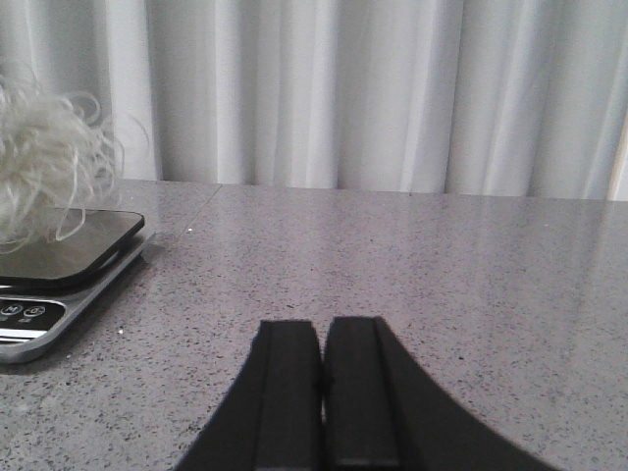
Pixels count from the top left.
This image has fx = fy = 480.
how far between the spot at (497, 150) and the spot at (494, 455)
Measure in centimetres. 70.0 cm
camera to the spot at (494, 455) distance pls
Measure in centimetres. 6.2 cm
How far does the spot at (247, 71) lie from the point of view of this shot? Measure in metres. 0.676 m
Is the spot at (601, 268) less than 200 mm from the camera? no
